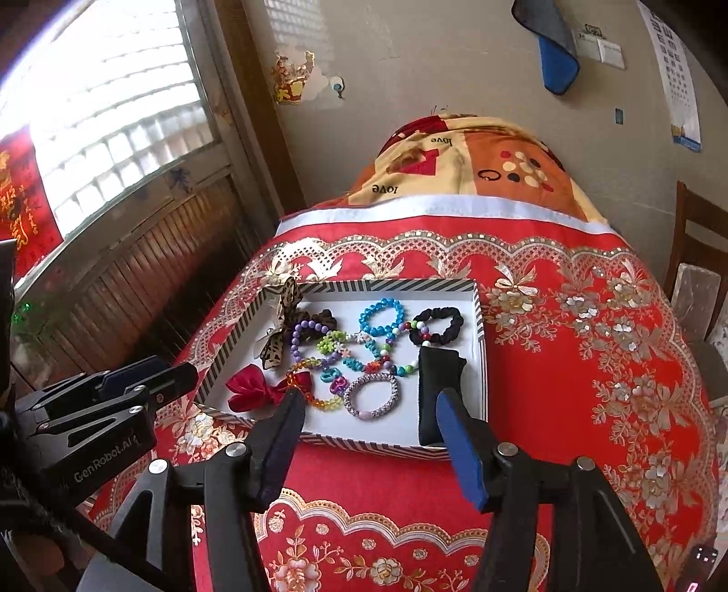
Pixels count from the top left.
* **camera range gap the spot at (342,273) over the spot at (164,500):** 419 mm
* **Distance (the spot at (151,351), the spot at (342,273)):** 439 mm
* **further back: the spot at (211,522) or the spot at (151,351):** the spot at (151,351)
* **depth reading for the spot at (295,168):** 806 mm
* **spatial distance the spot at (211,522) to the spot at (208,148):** 775 mm
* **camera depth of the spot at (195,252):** 567 mm
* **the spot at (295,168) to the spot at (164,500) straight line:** 958 mm
